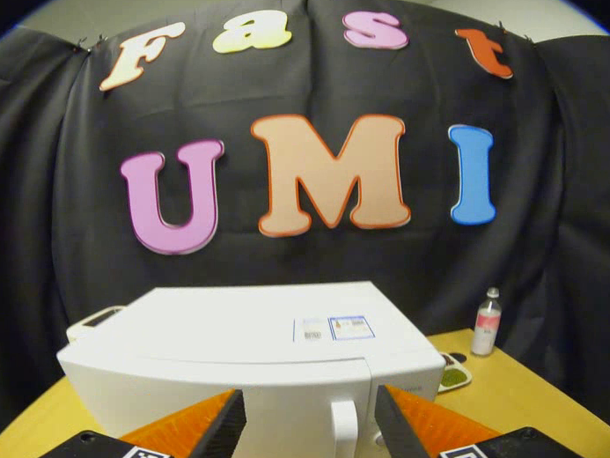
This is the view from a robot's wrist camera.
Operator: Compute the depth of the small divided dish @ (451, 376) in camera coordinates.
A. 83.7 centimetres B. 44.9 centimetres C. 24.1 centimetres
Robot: B
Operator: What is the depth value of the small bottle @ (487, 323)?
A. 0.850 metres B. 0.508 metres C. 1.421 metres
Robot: B
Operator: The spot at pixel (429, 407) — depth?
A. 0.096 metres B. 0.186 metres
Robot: A
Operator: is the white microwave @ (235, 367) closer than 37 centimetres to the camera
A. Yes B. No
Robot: A
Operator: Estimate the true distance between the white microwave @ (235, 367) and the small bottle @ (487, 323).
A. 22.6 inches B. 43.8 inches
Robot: A
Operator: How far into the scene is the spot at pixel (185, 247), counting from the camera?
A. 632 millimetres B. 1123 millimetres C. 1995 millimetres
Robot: A
